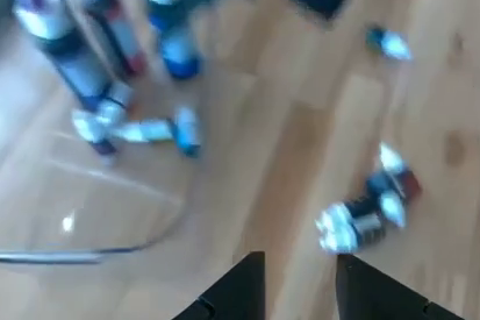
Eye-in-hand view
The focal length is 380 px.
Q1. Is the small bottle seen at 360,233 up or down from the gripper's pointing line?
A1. down

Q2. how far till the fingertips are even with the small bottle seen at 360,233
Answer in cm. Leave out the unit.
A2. 16.9

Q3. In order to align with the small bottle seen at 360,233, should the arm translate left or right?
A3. right

